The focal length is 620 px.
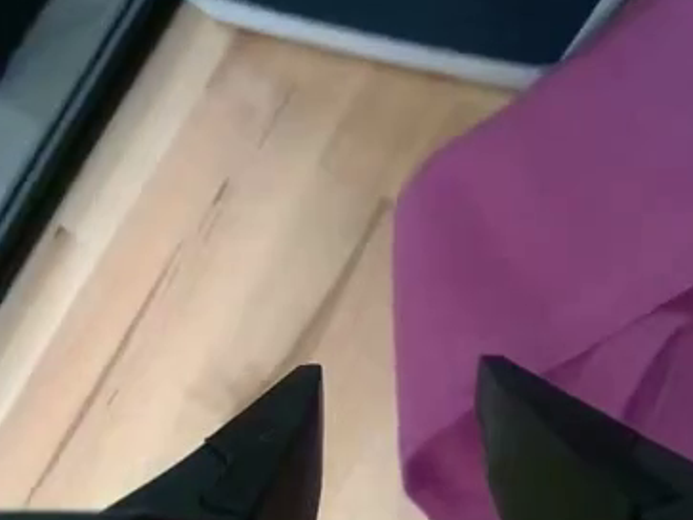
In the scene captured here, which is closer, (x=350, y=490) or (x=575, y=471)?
(x=575, y=471)

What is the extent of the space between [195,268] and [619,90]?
18.0 centimetres

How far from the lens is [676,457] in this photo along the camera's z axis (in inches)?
2.75

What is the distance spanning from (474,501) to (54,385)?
8.46 inches

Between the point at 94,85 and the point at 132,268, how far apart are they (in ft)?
0.357

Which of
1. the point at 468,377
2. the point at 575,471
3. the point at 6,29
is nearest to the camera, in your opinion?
the point at 575,471

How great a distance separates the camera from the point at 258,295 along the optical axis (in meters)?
0.253

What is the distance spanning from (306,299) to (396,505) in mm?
84

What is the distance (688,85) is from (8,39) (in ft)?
8.050

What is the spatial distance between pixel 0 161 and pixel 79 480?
205.8 cm

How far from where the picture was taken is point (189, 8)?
338 mm

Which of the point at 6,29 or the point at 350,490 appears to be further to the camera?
the point at 6,29

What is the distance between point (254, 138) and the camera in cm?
28.3

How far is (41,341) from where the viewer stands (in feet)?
1.005

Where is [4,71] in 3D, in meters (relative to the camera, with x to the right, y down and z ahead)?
(-1.194, -0.655, 2.162)

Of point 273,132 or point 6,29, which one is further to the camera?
point 6,29

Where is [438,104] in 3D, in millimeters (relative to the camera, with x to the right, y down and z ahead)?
(35, -60, 243)

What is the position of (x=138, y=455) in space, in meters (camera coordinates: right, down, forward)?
(-0.088, 0.083, 0.256)

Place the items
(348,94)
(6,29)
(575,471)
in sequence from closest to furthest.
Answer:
(575,471) < (348,94) < (6,29)

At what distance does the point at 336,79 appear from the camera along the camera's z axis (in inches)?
10.67

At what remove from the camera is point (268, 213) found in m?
0.265

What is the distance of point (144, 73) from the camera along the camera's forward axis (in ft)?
1.111

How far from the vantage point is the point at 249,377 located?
243 mm
